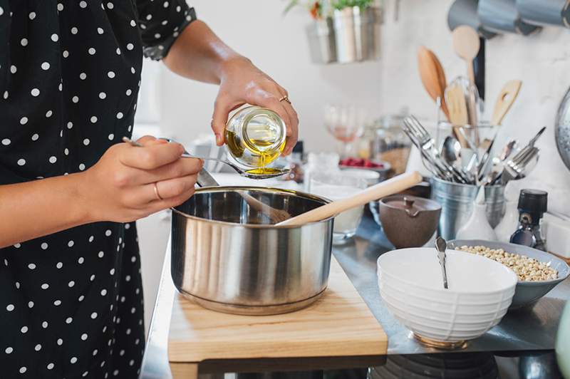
Query: How far does the metal spoon seen at x=229, y=164 lie from the point of view of this shot?
Result: Around 104 centimetres.
Query: Determine the distance from the point at x=67, y=72 to the small white bowl seen at x=439, y=303.
Result: Around 54 centimetres.
Query: I'm trying to figure out how much farther back the point at x=120, y=108 is than the small white bowl seen at x=439, y=303. Any idea?
Result: Around 21 centimetres.
Query: Which is the more distant of the point at x=67, y=72 and the point at x=554, y=202?
Result: The point at x=554, y=202.
